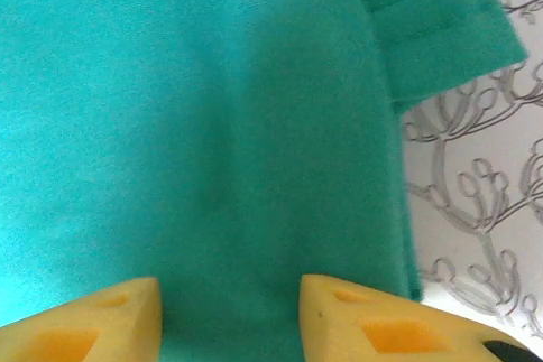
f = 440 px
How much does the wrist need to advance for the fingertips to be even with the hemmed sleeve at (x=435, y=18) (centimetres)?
approx. 2.6 cm
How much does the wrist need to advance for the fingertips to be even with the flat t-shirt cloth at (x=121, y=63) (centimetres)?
approx. 3.3 cm
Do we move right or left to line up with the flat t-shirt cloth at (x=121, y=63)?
left
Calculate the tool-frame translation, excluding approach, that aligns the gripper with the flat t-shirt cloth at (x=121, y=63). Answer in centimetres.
2.6 cm left, 4.2 cm up
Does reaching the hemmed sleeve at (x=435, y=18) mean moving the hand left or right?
right
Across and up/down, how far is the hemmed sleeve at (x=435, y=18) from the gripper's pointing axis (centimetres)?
4.5 cm right, 5.4 cm up
